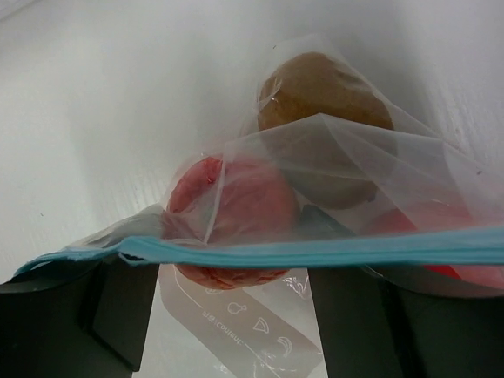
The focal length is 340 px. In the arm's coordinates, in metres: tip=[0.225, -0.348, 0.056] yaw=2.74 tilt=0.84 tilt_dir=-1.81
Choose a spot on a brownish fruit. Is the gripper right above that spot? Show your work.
Brownish fruit: pixel (311, 84)
Spot straight below the gripper: (246, 202)
Offset right in the picture ≈ 0.034 m
Offset up in the picture ≈ 0.056 m
Picture right, in the arm's axes = (cos(yaw), sin(yaw)) = (cos(2.74), sin(2.74)) = (-0.920, 0.391)
Picture up, in the arm's axes = (-sin(yaw), cos(yaw)) = (-0.391, -0.920)
Move = offset right * picture right + offset up * picture up = 0.034 * (-0.920, 0.391) + 0.056 * (-0.391, -0.920) = (-0.053, -0.038) m
Target = tip + move = (0.225, -0.348) + (-0.053, -0.038) = (0.172, -0.386) m
Length of the move = sqrt((-0.053)^2 + (-0.038)^2) = 0.065 m
Lined up (within 0.02 m)? 0.065 >= 0.02, so no
